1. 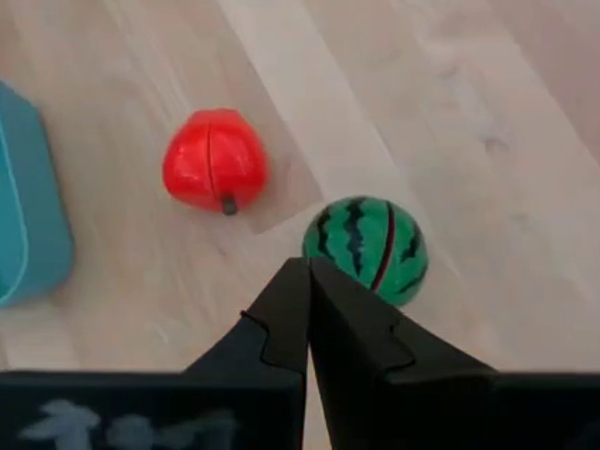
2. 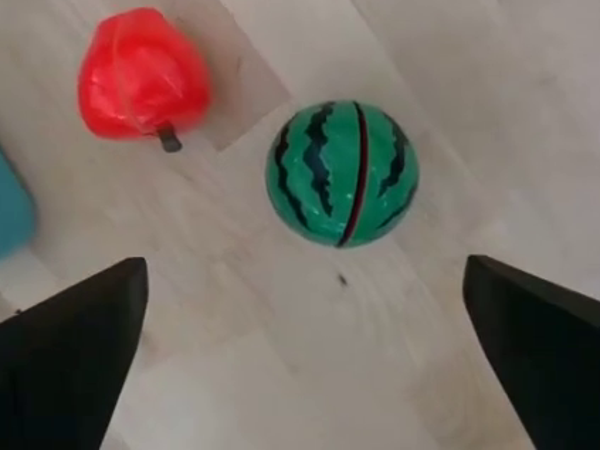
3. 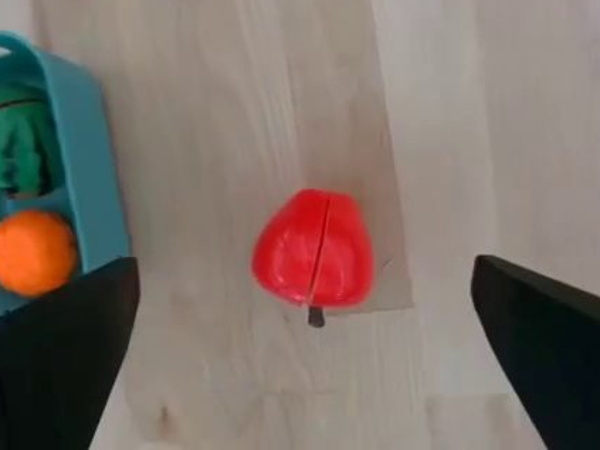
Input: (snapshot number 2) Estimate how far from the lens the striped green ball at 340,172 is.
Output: About 16.6 centimeters from the camera.
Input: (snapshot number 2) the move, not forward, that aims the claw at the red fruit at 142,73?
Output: About 5.8 centimeters left and 3.7 centimeters up.
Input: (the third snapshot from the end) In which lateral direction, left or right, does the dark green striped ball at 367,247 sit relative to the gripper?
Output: My answer: right.
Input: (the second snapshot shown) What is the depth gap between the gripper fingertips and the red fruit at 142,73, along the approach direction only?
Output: Close to 9.4 centimeters.
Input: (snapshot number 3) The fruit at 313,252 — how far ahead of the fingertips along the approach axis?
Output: 8.9 centimeters or so.
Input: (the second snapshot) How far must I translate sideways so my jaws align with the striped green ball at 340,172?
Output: 1.9 centimeters right, approximately.
